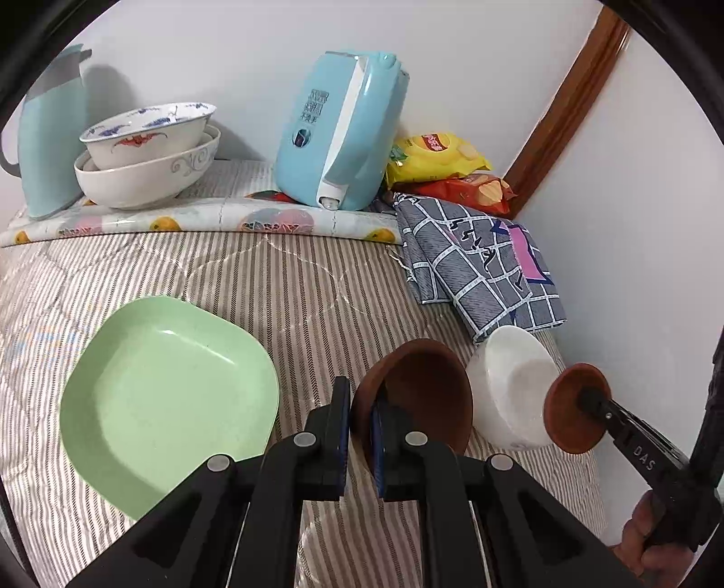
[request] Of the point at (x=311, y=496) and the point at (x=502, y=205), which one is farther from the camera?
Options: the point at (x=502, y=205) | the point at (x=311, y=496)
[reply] the point at (x=502, y=205)
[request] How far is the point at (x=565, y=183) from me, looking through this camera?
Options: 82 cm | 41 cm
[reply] 41 cm
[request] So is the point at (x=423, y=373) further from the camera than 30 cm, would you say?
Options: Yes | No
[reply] No
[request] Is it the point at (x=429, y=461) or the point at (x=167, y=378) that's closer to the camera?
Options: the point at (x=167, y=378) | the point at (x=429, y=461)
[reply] the point at (x=429, y=461)
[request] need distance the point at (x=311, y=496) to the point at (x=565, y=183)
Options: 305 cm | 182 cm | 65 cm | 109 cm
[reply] 65 cm
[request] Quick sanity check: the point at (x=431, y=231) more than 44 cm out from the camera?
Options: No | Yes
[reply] No
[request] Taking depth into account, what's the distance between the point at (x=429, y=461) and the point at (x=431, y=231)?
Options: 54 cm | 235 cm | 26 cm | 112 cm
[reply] 26 cm
